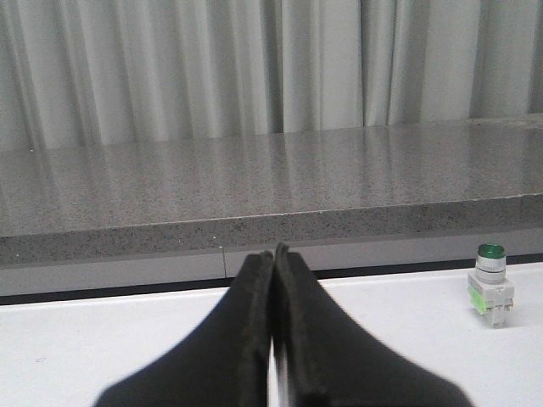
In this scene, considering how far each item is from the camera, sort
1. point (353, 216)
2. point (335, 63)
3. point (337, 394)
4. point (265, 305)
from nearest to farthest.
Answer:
point (337, 394), point (265, 305), point (353, 216), point (335, 63)

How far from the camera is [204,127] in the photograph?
1.134 m

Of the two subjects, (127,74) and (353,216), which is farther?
(127,74)

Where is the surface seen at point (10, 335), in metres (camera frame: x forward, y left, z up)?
(0.479, 0.299, -0.173)

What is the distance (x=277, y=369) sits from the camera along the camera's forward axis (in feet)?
0.342

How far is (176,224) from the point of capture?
51.6 centimetres

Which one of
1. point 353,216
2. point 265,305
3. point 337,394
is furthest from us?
point 353,216

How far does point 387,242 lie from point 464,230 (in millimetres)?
95

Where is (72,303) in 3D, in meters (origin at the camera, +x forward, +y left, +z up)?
(0.536, 0.255, -0.153)

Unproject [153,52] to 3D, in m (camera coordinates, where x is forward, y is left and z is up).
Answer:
(1.050, 0.297, 0.331)

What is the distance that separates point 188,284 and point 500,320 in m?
0.365

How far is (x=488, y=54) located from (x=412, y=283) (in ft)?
2.870

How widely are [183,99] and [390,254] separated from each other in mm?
778

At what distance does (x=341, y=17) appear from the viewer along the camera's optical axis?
3.409 feet

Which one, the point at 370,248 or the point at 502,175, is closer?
the point at 370,248

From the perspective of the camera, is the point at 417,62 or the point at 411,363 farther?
the point at 417,62

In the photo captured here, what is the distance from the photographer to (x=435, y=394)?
5.7 centimetres

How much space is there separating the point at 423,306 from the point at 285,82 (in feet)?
2.457

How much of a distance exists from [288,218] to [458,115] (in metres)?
0.832

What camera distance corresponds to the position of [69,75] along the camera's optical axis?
1093mm

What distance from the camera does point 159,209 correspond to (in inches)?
22.30

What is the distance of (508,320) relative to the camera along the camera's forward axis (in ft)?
1.395

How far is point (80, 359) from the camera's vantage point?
0.430m
